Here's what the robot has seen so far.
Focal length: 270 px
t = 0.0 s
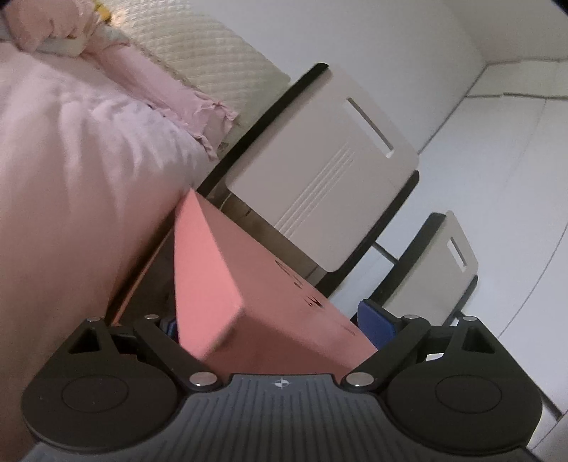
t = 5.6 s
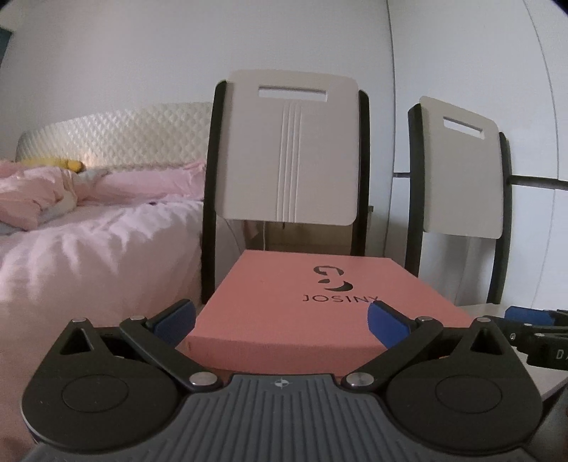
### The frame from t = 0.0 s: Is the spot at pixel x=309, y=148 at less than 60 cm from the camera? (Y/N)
Y

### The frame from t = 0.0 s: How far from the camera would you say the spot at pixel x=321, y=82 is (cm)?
43.4

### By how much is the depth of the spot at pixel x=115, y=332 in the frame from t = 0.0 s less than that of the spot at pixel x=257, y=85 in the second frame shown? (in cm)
42.2

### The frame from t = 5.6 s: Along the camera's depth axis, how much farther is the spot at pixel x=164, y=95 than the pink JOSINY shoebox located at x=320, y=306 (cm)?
96.4

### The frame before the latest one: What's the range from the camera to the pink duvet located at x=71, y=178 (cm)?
11.5

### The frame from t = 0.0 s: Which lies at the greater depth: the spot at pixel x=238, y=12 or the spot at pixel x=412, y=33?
spot at pixel x=412, y=33

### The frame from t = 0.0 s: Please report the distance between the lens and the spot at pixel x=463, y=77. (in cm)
129.7

